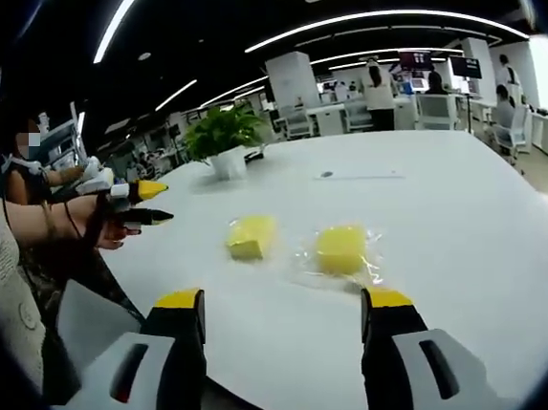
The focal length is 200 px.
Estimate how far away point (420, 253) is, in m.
0.261
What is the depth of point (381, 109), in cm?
230.1
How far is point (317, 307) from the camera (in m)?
0.247
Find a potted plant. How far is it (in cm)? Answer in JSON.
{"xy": [214, 140], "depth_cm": 74.3}
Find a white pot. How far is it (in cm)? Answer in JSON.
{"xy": [229, 165], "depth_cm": 84.2}
